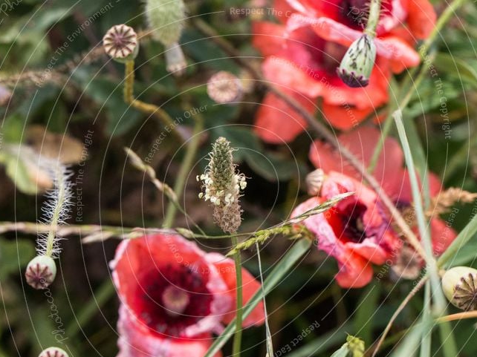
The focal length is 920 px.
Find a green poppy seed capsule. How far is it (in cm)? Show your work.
Pixel: (358, 62)
Edge pixels: (349, 86), (368, 35)
Size in pixels = √((368 − 349)² + (86 − 35)²) = 54 px
Actual size ≈ 1.8 cm
Depth = focal length × actual size ÷ size in pixels = 920 × 1.8 ÷ 54 = 30.7 cm
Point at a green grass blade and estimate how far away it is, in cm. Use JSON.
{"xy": [434, 274], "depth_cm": 32.0}
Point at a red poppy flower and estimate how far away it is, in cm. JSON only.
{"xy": [174, 309], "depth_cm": 33.9}
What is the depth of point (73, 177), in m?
0.359
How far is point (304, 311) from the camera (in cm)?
36.4
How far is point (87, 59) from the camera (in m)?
0.353
